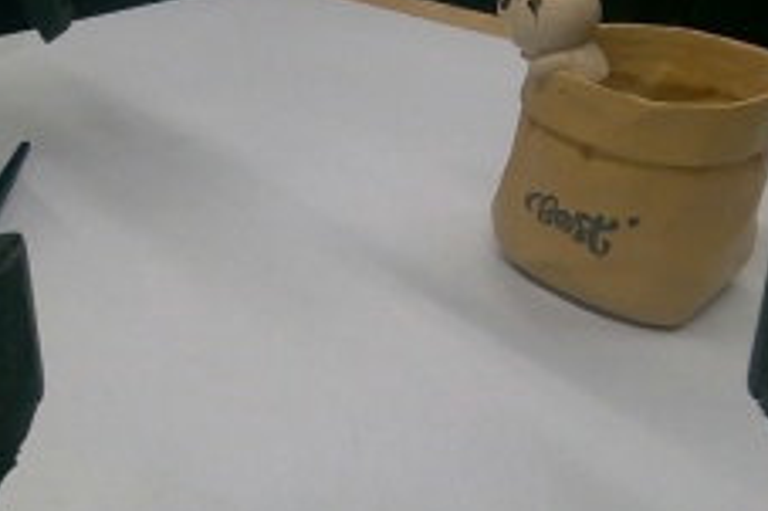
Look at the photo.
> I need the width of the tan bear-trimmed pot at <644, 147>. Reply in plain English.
Side to side, the width of the tan bear-trimmed pot at <644, 147> is about 8 cm.
